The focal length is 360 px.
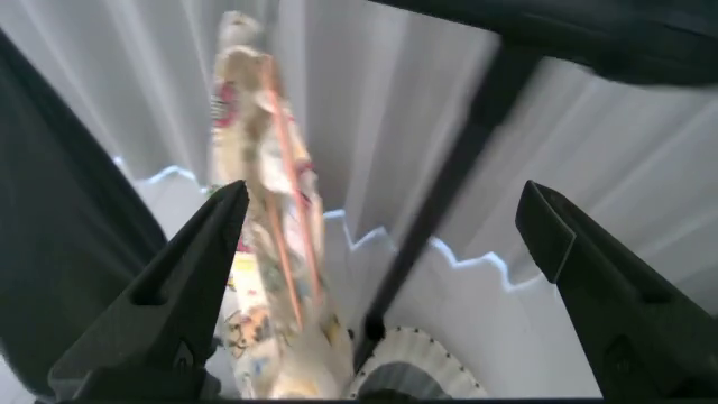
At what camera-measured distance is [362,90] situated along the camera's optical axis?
83.1cm

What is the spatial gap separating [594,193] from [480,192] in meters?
0.269

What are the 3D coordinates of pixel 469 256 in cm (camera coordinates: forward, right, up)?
(125.9, 39.5, -18.2)

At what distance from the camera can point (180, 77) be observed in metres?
0.965

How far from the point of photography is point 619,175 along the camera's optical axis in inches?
32.26

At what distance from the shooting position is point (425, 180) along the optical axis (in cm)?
100.8

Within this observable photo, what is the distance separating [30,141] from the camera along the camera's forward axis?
365mm

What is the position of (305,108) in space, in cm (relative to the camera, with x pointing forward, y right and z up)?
(92.3, -12.7, 24.4)

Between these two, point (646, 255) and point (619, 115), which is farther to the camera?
point (646, 255)

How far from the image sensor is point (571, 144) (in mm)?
802

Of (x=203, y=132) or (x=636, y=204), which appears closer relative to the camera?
(x=636, y=204)

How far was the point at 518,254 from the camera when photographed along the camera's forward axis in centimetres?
119.3

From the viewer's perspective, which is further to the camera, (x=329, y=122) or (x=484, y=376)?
(x=484, y=376)

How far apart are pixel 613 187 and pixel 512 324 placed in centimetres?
57.8

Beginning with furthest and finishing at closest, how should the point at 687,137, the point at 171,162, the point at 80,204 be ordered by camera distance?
the point at 171,162 > the point at 687,137 > the point at 80,204

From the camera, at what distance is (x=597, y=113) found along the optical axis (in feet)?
2.392

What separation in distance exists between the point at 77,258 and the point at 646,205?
113.7cm

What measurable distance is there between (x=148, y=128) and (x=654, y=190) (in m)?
1.433

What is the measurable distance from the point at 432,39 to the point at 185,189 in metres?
1.041

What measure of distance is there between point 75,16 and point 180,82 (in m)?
0.266

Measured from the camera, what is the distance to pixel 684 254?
3.228 ft

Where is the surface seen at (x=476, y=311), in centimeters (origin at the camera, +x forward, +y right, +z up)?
(122.0, 40.7, -36.2)

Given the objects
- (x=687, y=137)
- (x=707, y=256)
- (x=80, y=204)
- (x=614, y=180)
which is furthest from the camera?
(x=707, y=256)
